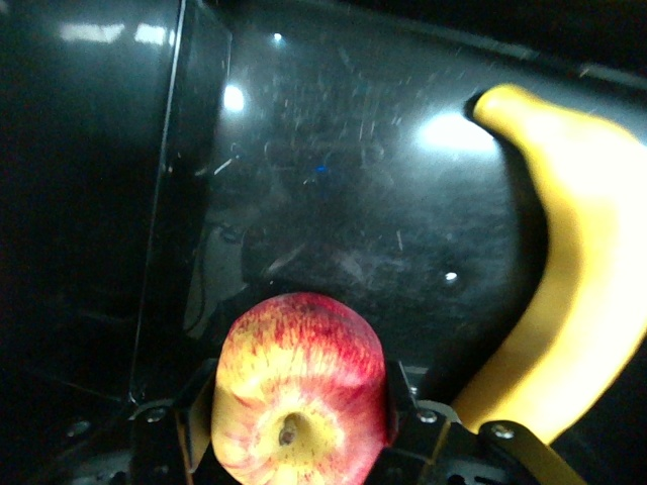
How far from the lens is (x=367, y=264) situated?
0.636 feet

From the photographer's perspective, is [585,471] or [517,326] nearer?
[517,326]

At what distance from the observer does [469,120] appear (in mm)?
178

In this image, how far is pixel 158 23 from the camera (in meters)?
0.169

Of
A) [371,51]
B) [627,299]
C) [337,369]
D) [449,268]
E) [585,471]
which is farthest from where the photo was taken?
[585,471]

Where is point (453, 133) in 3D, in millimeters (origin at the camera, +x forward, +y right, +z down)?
(179, 58, -52)

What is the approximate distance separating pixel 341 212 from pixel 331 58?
0.227 feet

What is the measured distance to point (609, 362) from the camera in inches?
6.15

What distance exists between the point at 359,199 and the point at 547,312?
0.322 ft

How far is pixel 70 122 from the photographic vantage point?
0.553 feet

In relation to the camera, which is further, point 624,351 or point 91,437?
point 624,351

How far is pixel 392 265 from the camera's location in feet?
0.636

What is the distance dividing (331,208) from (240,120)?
0.058 meters

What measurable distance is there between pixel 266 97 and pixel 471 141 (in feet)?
0.315

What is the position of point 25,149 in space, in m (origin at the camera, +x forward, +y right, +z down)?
(0.168, -0.130, -0.042)

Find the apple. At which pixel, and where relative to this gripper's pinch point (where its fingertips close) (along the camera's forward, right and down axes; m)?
[300,388], offset (-0.036, 0.002, -0.016)

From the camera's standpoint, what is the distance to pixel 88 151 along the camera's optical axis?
174 mm

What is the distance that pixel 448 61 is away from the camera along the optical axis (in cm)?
17.2
